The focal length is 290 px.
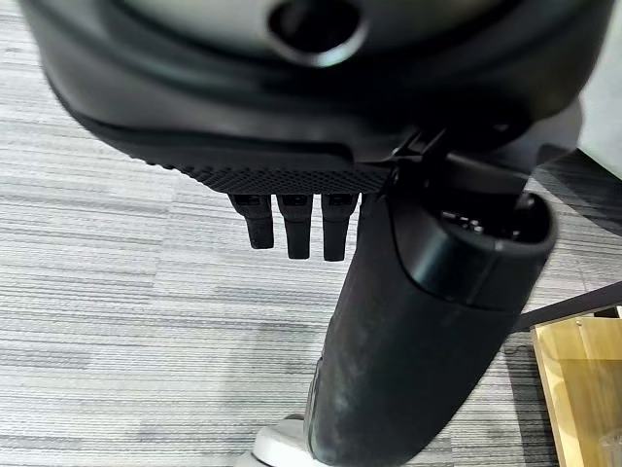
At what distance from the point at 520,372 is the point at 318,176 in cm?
67.4

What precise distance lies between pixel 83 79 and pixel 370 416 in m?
0.09

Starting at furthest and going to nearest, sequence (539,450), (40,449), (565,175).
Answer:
(565,175) → (539,450) → (40,449)

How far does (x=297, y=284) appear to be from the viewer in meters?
0.57

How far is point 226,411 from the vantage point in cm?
47.2

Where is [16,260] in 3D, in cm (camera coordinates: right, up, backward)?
(-53.6, -2.7, -50.5)

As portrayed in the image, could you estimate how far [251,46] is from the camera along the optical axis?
4.2 cm

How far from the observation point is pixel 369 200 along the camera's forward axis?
87 millimetres

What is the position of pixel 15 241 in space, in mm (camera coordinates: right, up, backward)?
(-550, 6, -515)

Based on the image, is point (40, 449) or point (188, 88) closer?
point (188, 88)

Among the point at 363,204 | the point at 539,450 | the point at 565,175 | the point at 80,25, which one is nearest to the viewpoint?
the point at 80,25

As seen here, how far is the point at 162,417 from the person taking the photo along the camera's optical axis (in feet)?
1.50

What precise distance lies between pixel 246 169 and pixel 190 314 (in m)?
0.52

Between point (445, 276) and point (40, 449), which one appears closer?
point (445, 276)

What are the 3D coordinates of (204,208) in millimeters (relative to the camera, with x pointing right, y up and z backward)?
(-244, 73, -595)

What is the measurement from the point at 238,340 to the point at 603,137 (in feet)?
2.61

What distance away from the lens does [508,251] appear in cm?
4.5

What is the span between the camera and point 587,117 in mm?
574

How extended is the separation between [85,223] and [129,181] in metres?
0.11

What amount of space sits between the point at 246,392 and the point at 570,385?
1.708ft

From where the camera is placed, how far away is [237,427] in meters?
0.47

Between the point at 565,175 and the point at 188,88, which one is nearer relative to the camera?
the point at 188,88

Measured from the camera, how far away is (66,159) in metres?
0.59
